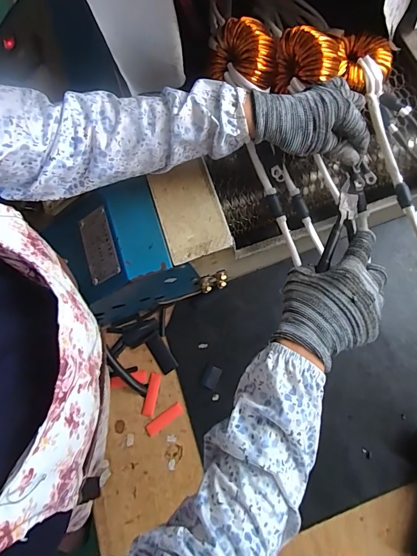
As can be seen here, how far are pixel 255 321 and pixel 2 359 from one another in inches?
16.96

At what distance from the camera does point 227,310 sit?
63.0cm

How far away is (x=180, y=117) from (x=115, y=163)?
76 millimetres

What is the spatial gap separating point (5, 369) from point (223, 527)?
187 mm

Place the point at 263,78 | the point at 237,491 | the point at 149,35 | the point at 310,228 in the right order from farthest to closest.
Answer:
the point at 310,228 > the point at 263,78 > the point at 149,35 > the point at 237,491

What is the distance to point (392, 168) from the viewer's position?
404 mm

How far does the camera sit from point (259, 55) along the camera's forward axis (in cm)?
36.0

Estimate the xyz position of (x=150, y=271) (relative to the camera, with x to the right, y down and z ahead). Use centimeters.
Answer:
(-6.0, -1.3, 40.0)

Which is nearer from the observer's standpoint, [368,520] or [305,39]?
[305,39]

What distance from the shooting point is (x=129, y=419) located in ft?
2.038

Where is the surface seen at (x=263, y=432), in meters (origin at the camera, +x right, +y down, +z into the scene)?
(0.046, 0.118, 0.311)

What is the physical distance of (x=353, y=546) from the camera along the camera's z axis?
574mm

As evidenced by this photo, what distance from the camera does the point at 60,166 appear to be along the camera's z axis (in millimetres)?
321

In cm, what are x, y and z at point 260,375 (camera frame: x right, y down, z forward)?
(4.8, 8.0, 33.1)

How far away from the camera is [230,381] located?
0.603m

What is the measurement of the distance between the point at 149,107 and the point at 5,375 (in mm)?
244

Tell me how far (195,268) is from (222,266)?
71 mm

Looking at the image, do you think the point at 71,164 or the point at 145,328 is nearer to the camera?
the point at 71,164

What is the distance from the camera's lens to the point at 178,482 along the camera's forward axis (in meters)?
0.602

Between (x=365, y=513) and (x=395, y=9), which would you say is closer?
(x=395, y=9)

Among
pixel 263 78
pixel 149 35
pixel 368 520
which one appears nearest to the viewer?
pixel 149 35

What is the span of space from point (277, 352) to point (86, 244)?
0.843 ft

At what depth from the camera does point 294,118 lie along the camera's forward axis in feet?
1.052
